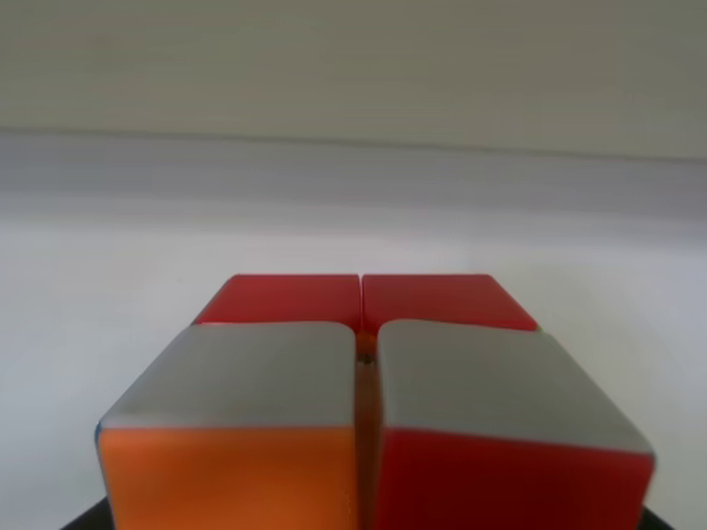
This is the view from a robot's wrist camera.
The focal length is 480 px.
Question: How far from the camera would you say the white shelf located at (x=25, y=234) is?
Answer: approx. 19.0 centimeters

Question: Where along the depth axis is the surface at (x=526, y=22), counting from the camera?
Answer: approx. 21.4 centimeters

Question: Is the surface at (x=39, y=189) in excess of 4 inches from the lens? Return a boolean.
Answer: true

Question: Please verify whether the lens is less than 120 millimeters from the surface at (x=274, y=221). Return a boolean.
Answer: false

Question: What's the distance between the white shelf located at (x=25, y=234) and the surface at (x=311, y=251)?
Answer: approx. 11.7 centimeters

